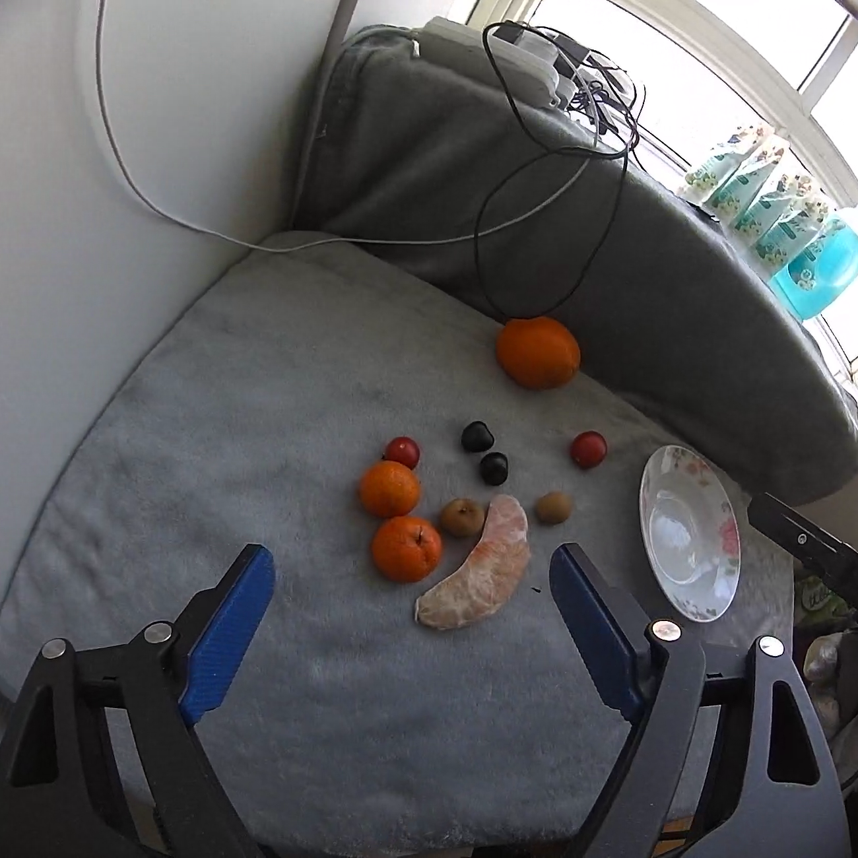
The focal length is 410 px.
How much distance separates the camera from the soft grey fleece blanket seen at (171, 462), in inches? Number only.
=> 8.9
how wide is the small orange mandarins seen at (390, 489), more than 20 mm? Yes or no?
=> Yes.
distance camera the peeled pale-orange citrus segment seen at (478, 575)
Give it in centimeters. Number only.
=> 23.7
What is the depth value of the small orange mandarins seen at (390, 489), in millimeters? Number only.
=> 239
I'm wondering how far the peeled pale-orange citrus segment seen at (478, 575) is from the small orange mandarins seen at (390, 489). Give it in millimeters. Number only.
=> 76
